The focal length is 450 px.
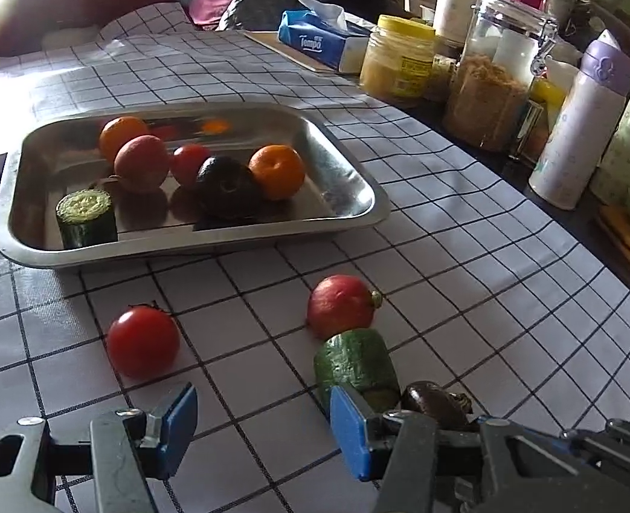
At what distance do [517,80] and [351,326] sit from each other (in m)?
0.407

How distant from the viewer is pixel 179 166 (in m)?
0.304

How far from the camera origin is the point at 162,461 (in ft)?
0.298

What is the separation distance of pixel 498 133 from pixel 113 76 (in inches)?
17.69

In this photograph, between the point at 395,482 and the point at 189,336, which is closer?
the point at 395,482

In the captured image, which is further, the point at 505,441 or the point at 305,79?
the point at 305,79

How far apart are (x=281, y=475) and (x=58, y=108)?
0.376 m

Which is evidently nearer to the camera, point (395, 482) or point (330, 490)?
point (395, 482)

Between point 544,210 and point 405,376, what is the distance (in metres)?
0.309

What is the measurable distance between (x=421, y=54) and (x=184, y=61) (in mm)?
287

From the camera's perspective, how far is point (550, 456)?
7.7 cm

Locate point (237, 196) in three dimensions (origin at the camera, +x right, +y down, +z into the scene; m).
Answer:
(-0.051, -0.040, 0.293)

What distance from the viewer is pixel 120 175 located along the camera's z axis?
0.285 m

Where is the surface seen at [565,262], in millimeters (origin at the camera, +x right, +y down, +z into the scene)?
(231, 2, 370)

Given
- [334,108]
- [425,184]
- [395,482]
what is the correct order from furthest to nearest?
[334,108]
[425,184]
[395,482]

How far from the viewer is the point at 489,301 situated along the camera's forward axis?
29.9 cm

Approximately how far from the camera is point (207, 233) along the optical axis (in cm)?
23.6

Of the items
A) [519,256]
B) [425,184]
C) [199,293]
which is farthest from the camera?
[425,184]

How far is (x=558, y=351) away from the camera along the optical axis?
0.910 feet

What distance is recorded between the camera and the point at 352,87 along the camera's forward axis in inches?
22.46

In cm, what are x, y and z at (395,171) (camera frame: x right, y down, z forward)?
(7.6, -7.9, 41.0)

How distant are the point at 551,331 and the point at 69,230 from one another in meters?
0.321

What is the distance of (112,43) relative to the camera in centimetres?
56.2
